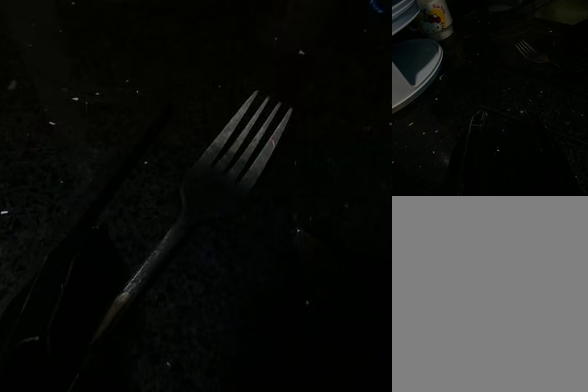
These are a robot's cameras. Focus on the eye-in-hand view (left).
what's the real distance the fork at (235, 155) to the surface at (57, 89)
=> 0.084 m
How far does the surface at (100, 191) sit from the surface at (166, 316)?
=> 0.052 m
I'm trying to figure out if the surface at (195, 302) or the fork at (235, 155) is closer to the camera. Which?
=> the surface at (195, 302)
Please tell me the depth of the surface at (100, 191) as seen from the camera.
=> 0.121 m
